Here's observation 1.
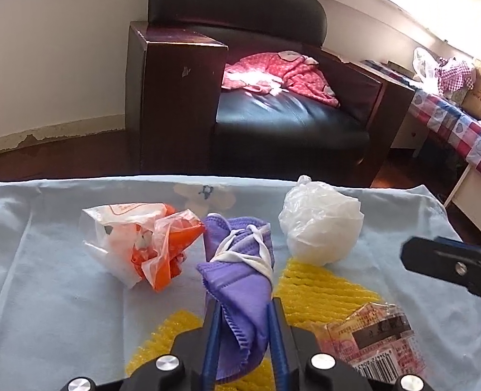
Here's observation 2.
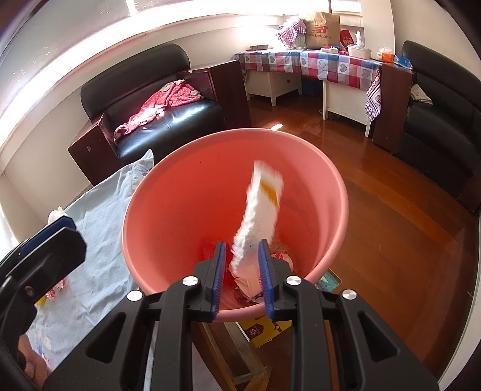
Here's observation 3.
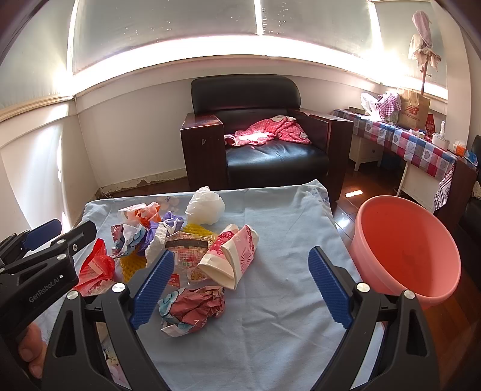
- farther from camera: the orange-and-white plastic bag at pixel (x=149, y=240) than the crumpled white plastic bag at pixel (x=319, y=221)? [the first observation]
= no
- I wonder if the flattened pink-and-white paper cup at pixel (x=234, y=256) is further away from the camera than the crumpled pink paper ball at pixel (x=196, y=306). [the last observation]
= yes
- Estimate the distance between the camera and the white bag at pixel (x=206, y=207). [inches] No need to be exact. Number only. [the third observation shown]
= 11
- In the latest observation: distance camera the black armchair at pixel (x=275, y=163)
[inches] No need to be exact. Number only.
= 34
